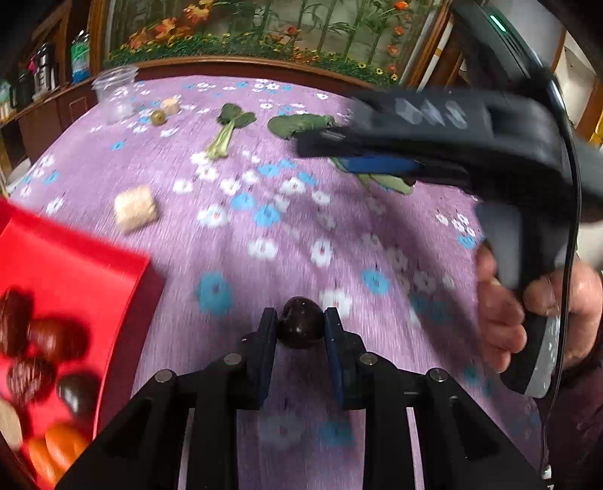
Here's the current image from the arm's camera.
- Quick one: depth of the spot at (283, 337) (centimeters)? Just the number.
= 11.6
- So how far away from us is the spot at (318, 68) in this picture (centimeters)? Just the number.
= 91.5
- Distance of the spot at (450, 411) from the lens (centimeters)? Just the number.
= 4.5
